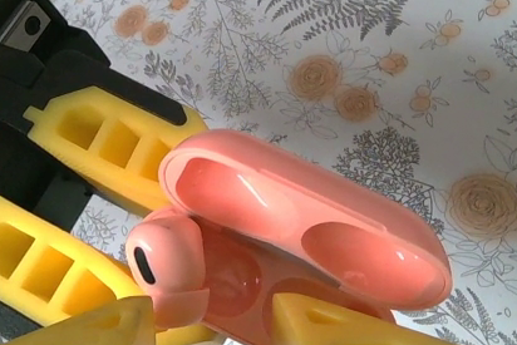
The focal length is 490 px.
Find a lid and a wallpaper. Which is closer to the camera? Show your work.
Lid: at (226, 177), depth ≈ 9.8 cm
Wallpaper: at (374, 1), depth ≈ 38.2 cm
Comparison: 9.8 < 38.2
Answer: lid
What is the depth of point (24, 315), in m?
0.106
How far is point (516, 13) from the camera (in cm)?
32.7
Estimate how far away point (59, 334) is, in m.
0.074
